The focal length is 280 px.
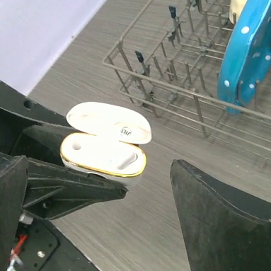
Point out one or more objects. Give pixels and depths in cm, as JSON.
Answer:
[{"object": "case", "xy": [103, 154], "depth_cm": 16.4}]

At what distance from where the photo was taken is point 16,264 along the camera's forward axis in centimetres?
45.8

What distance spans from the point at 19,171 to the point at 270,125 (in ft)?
1.309

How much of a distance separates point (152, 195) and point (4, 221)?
1.159ft

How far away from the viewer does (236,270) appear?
8.3 cm

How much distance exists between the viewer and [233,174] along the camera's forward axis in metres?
0.429

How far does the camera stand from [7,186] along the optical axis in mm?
116

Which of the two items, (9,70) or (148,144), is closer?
(148,144)

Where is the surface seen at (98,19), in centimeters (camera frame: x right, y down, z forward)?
(-9.7, -30.5, 71.8)

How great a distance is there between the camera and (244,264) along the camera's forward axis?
0.078 meters

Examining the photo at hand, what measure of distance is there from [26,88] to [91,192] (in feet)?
1.955

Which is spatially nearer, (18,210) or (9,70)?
(18,210)

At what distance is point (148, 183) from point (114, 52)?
1.081 ft

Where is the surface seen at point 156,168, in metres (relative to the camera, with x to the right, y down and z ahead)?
(0.034, 0.055, 0.470)

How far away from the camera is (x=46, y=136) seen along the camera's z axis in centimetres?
19.5

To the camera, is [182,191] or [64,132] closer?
[182,191]

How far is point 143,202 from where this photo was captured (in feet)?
1.475

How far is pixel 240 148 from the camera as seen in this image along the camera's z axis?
1.456 feet
